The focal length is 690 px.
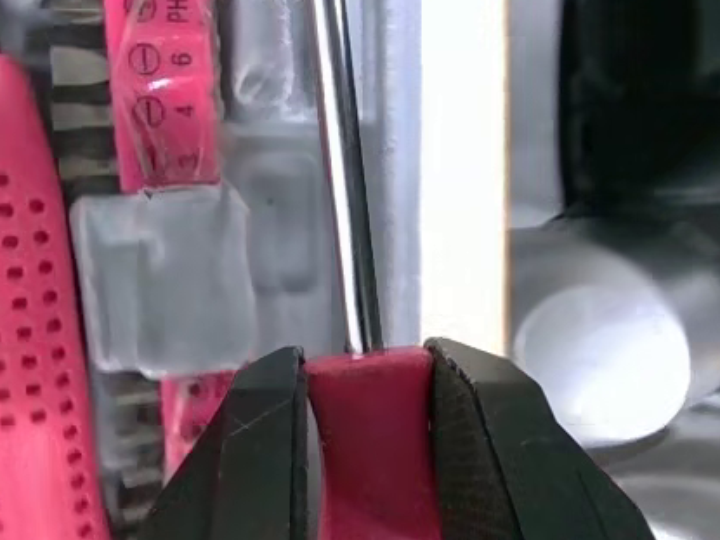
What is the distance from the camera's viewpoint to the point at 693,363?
257 millimetres

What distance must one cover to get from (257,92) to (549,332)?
0.182 metres

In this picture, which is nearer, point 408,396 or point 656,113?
point 408,396

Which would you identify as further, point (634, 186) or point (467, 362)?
point (634, 186)

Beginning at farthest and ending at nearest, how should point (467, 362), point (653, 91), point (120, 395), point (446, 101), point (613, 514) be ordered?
point (653, 91)
point (446, 101)
point (120, 395)
point (467, 362)
point (613, 514)

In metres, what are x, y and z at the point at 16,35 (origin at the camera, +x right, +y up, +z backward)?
(-0.052, 0.036, -0.101)

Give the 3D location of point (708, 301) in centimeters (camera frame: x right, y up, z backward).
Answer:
(12.9, -1.2, -26.3)

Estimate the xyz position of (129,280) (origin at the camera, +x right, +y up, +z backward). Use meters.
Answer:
(-0.038, -0.002, -0.109)

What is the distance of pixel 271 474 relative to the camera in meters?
0.066

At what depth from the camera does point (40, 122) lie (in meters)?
0.102

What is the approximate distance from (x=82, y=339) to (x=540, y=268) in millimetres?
197

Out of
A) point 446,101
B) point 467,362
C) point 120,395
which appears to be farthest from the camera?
point 446,101

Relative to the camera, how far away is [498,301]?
153 mm

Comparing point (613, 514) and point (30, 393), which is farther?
point (30, 393)

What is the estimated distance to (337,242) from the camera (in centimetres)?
10.1

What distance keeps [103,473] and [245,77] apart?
73 mm

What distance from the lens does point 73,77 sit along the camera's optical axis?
104 mm

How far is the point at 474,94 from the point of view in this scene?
0.467 ft

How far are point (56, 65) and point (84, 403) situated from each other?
5.4 centimetres

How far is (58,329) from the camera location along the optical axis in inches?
4.14

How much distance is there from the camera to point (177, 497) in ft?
0.213

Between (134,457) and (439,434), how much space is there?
5.9cm

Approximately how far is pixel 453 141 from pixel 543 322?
14.1 centimetres
